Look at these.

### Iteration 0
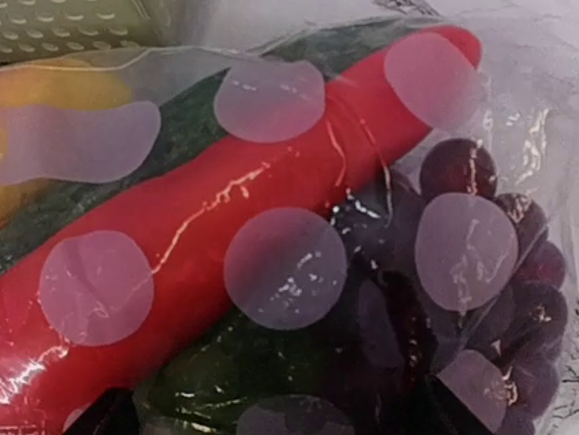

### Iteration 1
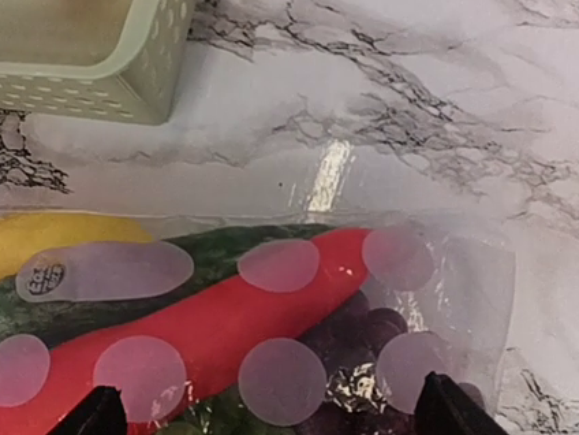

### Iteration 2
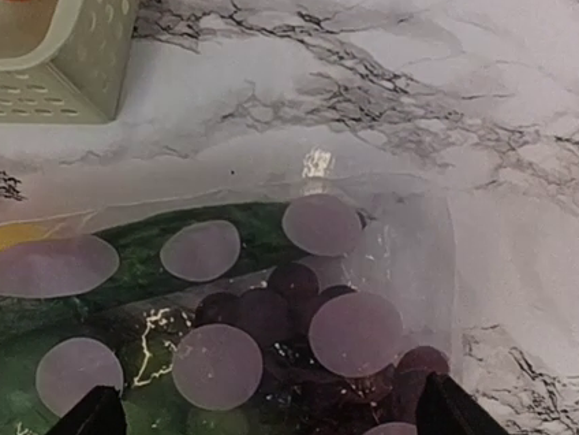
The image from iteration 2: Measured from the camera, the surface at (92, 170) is 0.220 metres away.
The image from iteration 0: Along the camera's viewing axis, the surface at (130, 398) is 0.093 metres out.
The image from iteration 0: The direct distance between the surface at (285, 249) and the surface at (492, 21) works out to 0.195 metres.
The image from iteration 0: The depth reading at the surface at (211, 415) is 0.089 metres.
